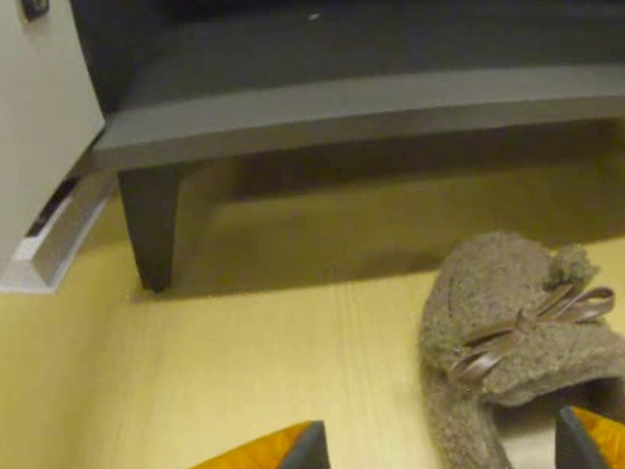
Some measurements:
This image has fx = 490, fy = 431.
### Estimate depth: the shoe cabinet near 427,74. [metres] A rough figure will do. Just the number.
0.23

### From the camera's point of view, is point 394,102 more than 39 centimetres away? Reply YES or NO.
NO.

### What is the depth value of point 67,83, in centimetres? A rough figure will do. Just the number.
20

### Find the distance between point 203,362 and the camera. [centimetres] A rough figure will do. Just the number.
28

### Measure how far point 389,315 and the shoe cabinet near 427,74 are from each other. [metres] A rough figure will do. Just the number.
0.16

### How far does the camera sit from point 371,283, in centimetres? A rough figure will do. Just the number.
30

